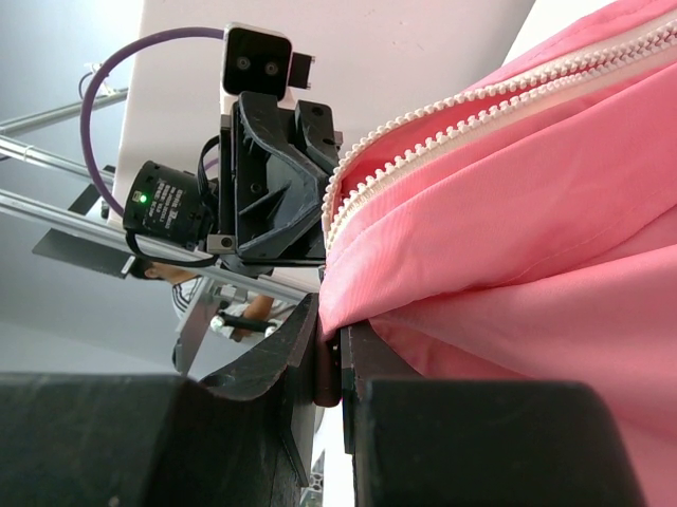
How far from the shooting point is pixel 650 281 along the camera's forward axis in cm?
13.9

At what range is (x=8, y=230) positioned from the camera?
95.40 inches

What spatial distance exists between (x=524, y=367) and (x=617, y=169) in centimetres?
7.6

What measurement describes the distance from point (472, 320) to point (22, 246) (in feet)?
10.083

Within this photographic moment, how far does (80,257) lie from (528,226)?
3.319 feet

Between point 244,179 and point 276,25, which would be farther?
point 276,25

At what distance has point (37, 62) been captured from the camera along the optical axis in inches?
68.42

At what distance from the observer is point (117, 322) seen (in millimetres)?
2770

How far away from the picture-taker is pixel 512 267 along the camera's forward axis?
0.144m

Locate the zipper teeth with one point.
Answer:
(476, 93)

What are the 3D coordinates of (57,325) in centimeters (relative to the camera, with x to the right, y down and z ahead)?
(-197.3, 51.3, 279.1)

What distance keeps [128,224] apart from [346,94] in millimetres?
502

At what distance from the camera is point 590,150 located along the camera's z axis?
0.138m

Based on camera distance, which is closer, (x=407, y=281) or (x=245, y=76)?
(x=407, y=281)

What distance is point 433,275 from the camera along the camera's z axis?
0.435 feet

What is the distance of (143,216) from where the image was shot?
289 millimetres

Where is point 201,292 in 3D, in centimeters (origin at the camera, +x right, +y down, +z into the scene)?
(-33.4, 9.5, 94.7)

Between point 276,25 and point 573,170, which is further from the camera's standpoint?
point 276,25
